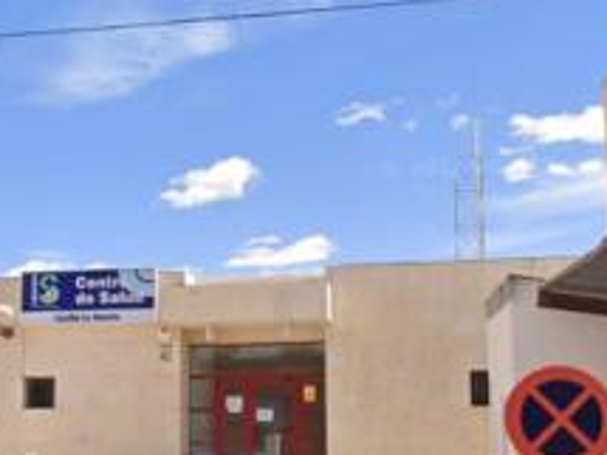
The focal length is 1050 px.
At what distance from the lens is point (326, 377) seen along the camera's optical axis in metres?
18.6

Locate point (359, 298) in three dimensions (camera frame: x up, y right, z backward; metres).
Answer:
(-1.24, 0.96, -18.31)

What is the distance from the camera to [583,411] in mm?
4853

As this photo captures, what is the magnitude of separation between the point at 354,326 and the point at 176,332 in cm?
324

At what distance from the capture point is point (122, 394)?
1875 cm

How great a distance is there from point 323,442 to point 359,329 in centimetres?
233

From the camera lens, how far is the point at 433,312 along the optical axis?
18.0m

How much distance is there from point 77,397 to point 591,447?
49.6 feet

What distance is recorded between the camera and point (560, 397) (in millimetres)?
4870

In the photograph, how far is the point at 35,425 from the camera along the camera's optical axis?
18.8m

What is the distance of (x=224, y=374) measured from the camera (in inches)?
760

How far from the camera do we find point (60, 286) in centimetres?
1899

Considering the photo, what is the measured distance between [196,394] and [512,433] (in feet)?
48.5

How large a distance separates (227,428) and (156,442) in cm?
136

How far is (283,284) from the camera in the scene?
18388mm

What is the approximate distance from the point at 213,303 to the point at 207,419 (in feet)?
7.60

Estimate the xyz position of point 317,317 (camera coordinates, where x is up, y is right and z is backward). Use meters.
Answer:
(-1.57, 0.22, -18.09)

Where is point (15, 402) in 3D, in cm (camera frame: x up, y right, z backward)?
(-324, -533, -1892)
